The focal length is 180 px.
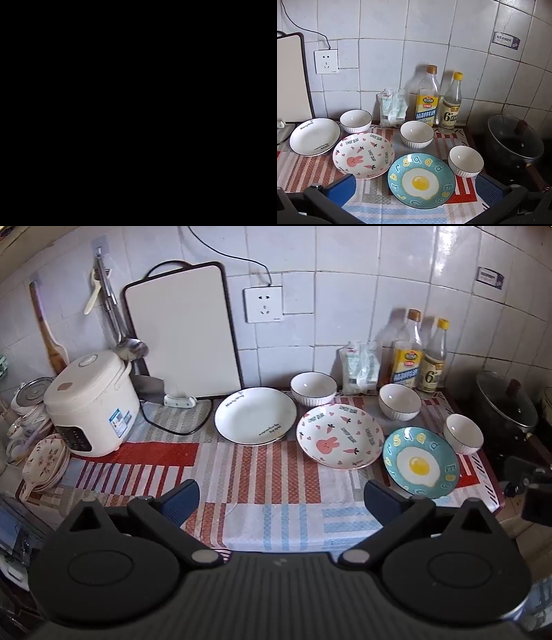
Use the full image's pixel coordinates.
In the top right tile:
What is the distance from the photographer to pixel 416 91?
27.40 inches

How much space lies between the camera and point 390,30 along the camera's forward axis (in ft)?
1.840

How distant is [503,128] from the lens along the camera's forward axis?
67.7 cm

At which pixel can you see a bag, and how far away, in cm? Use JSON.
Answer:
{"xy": [393, 107], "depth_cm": 69.0}

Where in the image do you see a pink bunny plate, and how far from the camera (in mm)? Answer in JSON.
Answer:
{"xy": [364, 155], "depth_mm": 582}

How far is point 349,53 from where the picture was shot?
0.593 m

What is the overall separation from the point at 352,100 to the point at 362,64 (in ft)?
0.510

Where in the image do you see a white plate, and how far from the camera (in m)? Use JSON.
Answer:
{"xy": [315, 136], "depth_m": 0.627}

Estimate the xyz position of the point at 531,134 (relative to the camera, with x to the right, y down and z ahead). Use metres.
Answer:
(0.462, 0.076, 0.622)

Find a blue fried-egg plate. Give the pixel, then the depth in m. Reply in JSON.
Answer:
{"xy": [421, 180], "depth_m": 0.521}

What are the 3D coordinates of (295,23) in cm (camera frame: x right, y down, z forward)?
(-41.0, -32.4, 49.5)

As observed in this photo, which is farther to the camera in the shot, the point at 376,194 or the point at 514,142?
the point at 514,142

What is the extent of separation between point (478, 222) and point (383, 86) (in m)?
0.647

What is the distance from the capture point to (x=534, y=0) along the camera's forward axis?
1.608 ft

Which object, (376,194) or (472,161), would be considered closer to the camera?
(376,194)

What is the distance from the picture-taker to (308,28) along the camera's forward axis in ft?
1.699

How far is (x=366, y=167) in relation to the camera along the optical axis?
542 mm

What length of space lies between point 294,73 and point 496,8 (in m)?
0.747

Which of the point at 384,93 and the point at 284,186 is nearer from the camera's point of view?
the point at 284,186

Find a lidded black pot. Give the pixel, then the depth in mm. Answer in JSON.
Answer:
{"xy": [515, 139], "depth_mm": 608}

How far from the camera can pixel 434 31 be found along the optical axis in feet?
1.873

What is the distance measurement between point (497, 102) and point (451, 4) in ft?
1.454
